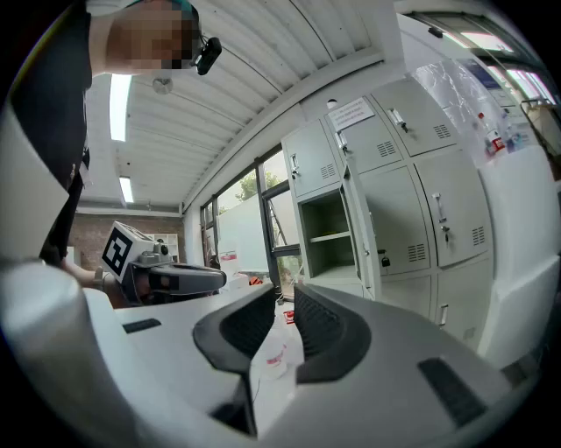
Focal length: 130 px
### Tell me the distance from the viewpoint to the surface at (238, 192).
Approx. 2.53 meters.

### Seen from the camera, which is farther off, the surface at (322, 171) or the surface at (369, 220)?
The surface at (322, 171).

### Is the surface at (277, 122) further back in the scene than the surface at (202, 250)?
No.

